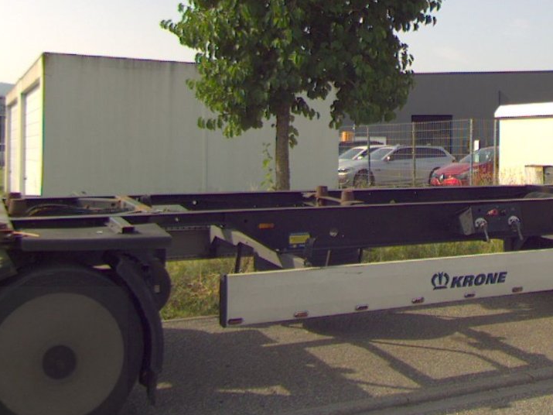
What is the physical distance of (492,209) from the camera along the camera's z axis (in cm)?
552

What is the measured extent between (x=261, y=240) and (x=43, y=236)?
4.76 ft

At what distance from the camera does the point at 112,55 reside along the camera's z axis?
1483cm

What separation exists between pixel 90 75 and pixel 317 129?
4740 millimetres

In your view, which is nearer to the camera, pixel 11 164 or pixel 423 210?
pixel 423 210

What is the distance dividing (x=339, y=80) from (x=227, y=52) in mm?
1226

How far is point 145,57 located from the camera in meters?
15.1

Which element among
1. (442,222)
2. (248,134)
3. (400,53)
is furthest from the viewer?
(248,134)

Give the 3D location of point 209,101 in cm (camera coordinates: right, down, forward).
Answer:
(-66, -102, 775)

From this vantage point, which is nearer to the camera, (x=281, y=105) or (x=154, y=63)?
(x=281, y=105)

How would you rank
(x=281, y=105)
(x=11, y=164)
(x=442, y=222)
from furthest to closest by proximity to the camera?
(x=11, y=164) → (x=281, y=105) → (x=442, y=222)

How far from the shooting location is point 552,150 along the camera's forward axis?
15768mm

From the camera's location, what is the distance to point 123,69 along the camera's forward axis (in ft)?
48.9

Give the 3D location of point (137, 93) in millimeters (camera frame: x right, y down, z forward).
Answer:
(-2643, -2122, 15074)

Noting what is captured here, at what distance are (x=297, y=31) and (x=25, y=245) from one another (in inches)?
184

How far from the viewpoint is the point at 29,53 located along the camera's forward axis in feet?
50.7

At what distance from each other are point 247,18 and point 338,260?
264cm

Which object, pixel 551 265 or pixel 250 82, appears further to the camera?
pixel 250 82

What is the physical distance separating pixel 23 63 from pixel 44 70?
2.71 metres

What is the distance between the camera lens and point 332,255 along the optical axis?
6.19 m

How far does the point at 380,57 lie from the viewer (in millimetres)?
8144

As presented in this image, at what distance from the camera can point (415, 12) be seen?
26.9ft

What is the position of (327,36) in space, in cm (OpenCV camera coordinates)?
(56, -183, 840)
